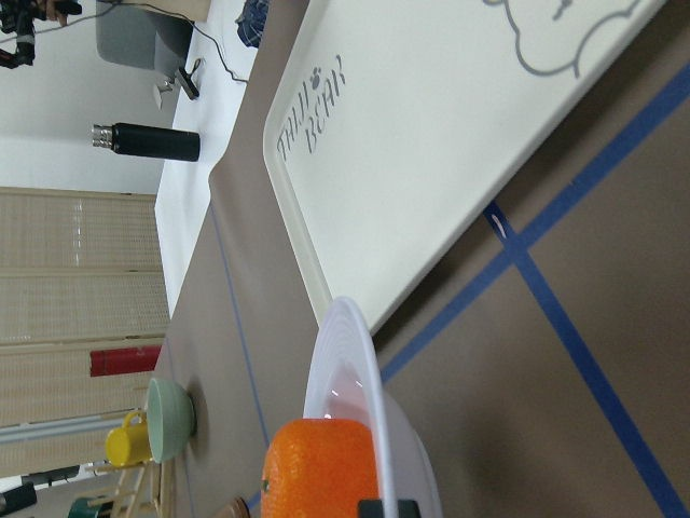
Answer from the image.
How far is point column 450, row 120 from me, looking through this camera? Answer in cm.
approximately 29.6 cm

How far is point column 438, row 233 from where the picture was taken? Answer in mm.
approximately 305 mm

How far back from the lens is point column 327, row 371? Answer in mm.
approximately 295 mm

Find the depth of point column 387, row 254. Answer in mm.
approximately 350 mm

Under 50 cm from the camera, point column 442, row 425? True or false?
true

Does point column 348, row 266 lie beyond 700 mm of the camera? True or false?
false

